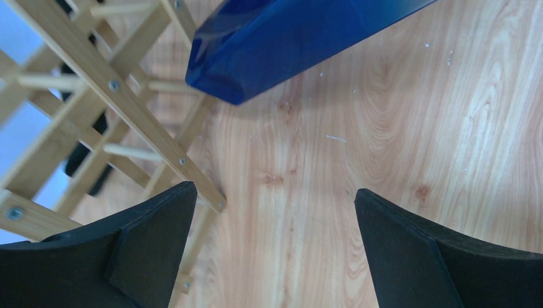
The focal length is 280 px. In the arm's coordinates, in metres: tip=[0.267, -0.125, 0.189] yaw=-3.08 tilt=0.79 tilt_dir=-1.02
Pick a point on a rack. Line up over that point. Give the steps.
Rack: pixel (96, 83)
Going straight down, the gripper lands at: (346, 146)
Offset right in the image ≈ -0.142 m
Offset up in the image ≈ 0.059 m
Image right, in the arm's axes = (cos(yaw), sin(yaw)) = (cos(-3.08), sin(-3.08)) = (-0.998, -0.062)
Image up, in the arm's axes = (-sin(yaw), cos(yaw)) = (0.062, -0.998)
Move = offset right * image right + offset up * image up = -0.142 * (-0.998, -0.062) + 0.059 * (0.062, -0.998) = (0.145, -0.050) m
Goal = tip + move = (0.267, -0.125) + (0.145, -0.050) = (0.412, -0.175) m
Length of the move = sqrt(0.145^2 + (-0.050)^2) = 0.153 m
Lined up to begin with (within 0.02 m)? 0.153 >= 0.02, so no
